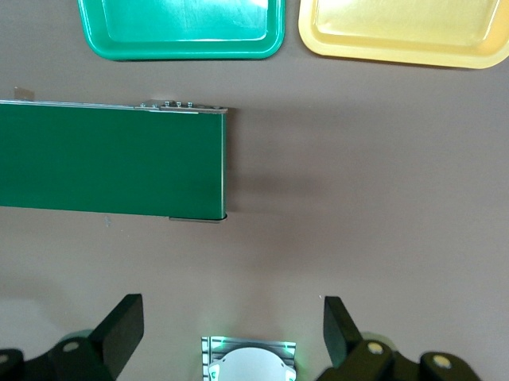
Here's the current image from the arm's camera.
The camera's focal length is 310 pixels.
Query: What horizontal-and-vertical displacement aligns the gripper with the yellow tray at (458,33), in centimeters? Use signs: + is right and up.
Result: [+26.8, +23.3]
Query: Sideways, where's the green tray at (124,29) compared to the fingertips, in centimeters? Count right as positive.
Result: -16.1
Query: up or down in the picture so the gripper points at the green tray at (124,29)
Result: up
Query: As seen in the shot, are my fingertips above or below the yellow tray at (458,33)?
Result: below
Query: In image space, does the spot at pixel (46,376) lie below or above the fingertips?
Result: below
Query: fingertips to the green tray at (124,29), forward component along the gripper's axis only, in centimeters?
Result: 27.0
